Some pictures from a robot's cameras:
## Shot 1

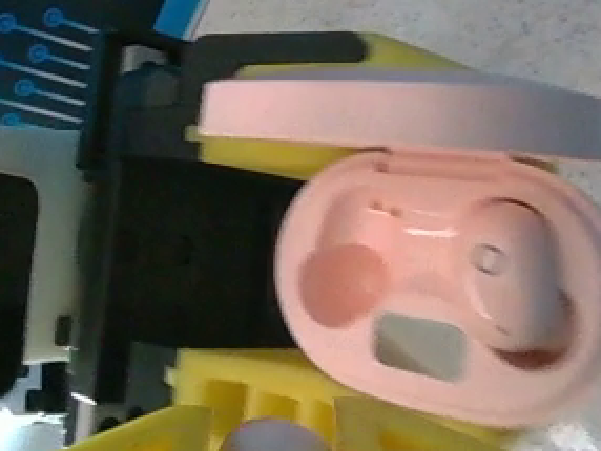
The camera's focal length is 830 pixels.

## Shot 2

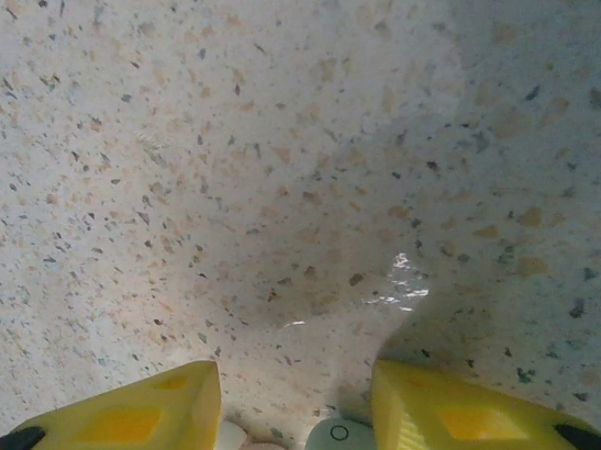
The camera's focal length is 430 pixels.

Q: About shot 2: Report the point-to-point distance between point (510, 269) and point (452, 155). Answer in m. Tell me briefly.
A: Approximately 0.021 m.
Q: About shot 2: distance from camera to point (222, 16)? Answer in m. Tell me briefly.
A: Close to 0.069 m.
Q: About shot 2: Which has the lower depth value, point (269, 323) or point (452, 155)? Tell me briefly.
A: That would be point (452, 155).
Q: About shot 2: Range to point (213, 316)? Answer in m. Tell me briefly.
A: Somewhere near 0.104 m.
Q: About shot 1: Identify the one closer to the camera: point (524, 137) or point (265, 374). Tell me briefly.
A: The closer one is point (524, 137).
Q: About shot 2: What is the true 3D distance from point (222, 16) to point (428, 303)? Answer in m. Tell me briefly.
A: Best guess: 0.061 m.
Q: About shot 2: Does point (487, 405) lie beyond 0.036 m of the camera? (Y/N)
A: Y
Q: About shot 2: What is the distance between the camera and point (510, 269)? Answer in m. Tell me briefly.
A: Maybe 0.070 m.
